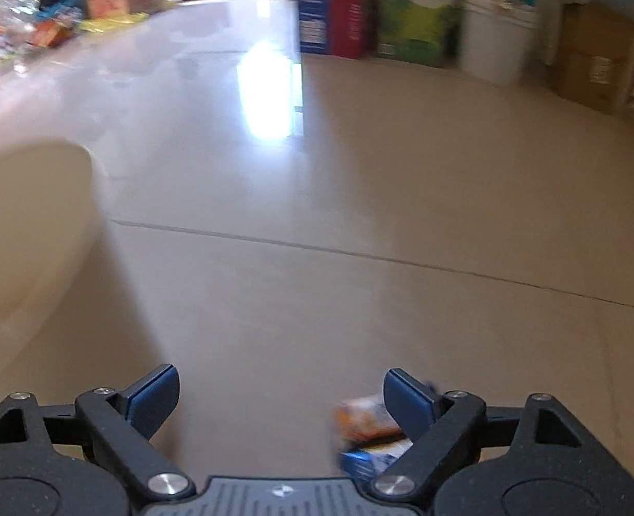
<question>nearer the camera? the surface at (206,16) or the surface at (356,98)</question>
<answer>the surface at (356,98)</answer>
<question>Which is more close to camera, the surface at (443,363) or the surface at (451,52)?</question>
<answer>the surface at (443,363)</answer>
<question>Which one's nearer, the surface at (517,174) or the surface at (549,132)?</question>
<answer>the surface at (517,174)</answer>
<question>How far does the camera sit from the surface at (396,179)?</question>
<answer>around 64cm</answer>
